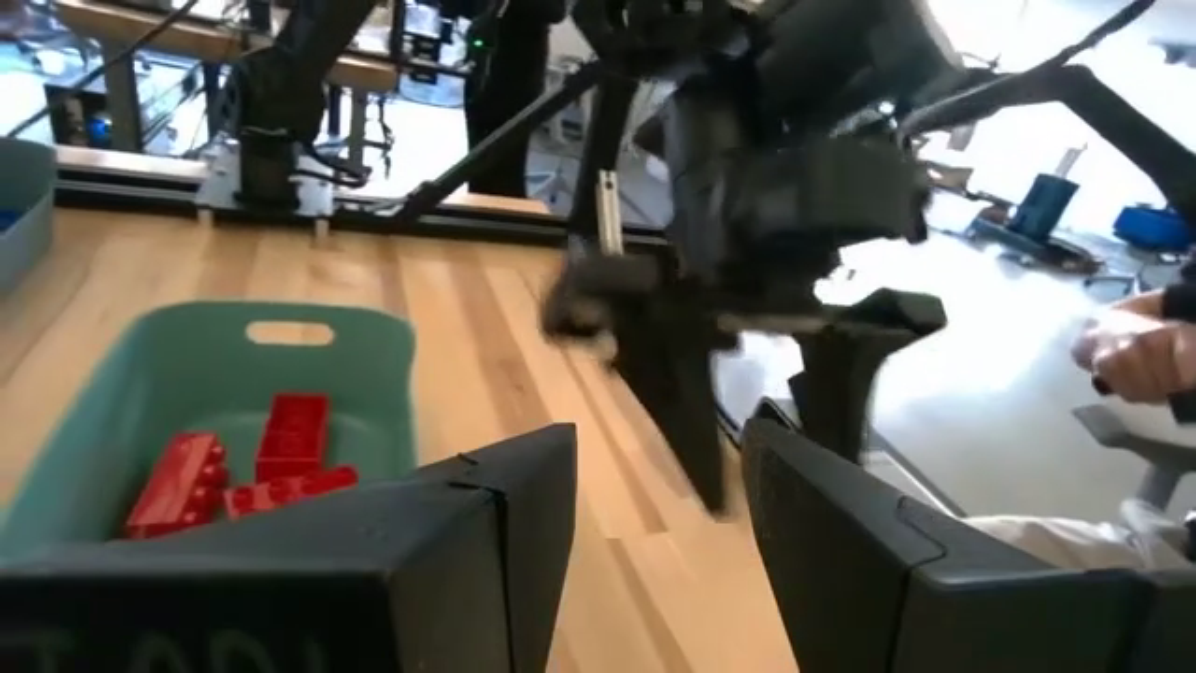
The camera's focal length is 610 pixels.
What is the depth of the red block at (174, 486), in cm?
28.0
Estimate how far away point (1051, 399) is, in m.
3.07
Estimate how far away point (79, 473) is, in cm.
24.9
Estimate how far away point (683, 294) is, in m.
0.24
